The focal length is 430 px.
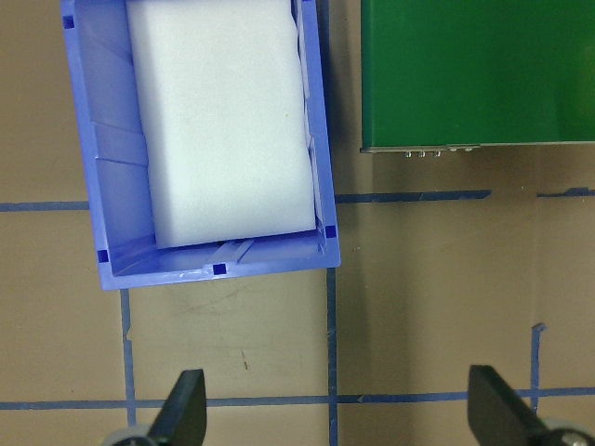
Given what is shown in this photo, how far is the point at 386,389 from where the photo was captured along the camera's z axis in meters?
0.512

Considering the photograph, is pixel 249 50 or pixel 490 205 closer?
pixel 249 50

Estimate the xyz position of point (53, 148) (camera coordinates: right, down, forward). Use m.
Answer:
(-0.282, -0.086, 0.488)

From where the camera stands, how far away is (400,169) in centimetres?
48.6

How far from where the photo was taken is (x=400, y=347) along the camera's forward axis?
50.7 cm

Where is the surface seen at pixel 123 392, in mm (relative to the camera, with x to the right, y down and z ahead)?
(-214, 204, 517)

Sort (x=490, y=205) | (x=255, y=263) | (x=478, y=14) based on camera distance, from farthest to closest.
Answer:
1. (x=490, y=205)
2. (x=478, y=14)
3. (x=255, y=263)

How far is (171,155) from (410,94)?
24.9 centimetres

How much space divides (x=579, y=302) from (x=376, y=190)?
0.270 meters

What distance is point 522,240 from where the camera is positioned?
49.2cm

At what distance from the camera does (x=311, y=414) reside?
0.517m

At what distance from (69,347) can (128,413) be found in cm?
10.8

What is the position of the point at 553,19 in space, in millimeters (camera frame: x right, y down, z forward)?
(238, -192, 403)

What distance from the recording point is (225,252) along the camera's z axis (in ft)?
1.346

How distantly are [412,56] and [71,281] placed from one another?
17.66 inches

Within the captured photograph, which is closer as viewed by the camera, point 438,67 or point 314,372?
point 438,67

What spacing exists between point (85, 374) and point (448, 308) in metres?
0.438

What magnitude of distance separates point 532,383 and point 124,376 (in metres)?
0.486

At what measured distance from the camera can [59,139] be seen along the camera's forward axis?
48.7 centimetres

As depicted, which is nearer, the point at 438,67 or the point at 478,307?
the point at 438,67

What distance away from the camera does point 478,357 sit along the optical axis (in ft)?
1.663

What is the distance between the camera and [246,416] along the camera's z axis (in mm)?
518

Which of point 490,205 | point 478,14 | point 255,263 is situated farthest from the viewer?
point 490,205
